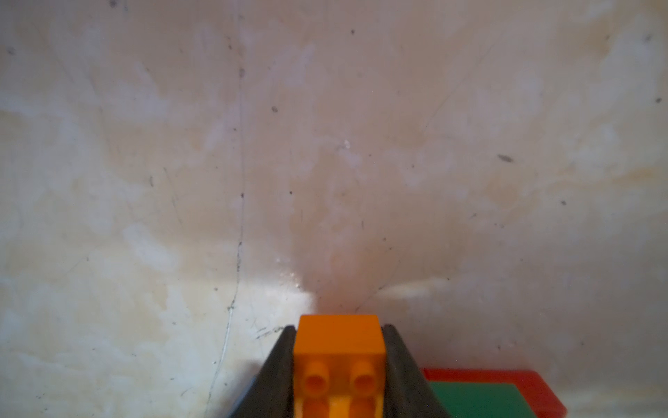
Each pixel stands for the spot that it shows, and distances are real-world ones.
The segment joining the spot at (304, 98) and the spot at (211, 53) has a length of 3.5 cm.
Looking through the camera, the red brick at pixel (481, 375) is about 12.7 cm away.
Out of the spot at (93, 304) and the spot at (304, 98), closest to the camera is the spot at (304, 98).
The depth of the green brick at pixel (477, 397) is 10.1 cm.
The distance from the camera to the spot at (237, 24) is 7.9 cm.
